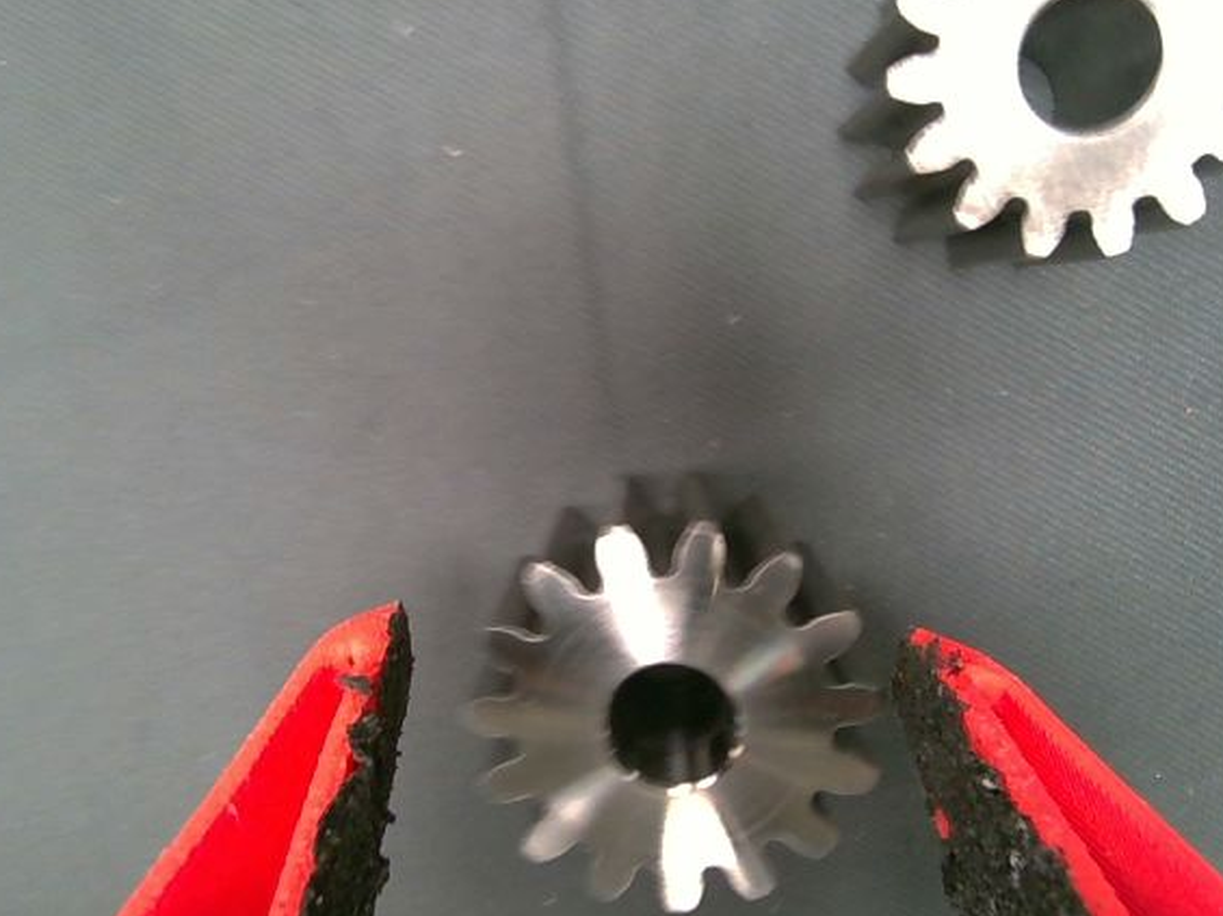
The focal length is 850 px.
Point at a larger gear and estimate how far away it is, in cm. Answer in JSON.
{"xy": [676, 717], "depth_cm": 10.9}
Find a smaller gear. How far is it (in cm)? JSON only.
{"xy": [1066, 81], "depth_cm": 11.1}
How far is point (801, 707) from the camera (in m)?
0.103
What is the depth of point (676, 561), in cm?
10.3
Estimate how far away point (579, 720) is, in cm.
10.5
